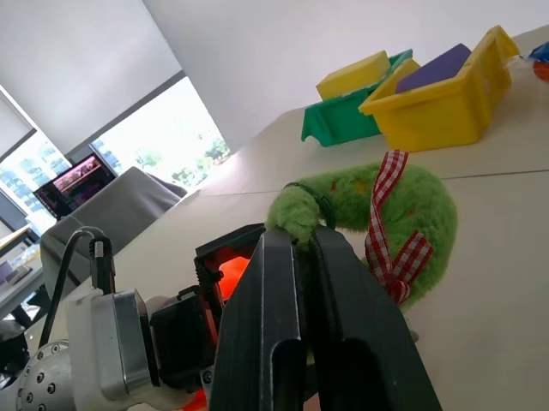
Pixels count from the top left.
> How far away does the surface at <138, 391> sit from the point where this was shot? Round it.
It's 6 in away.
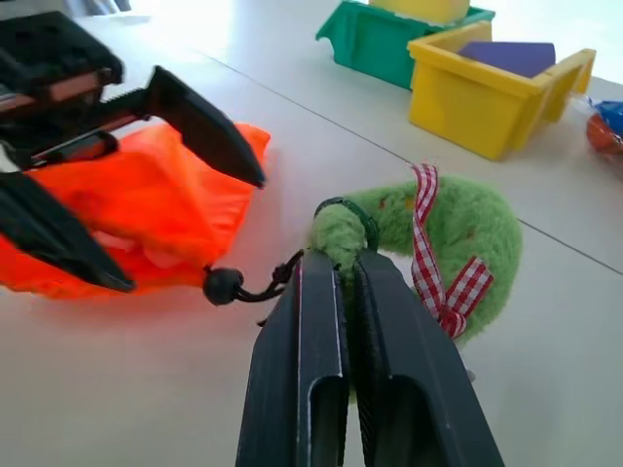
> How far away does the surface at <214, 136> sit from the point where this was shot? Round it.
It's 7 in away.
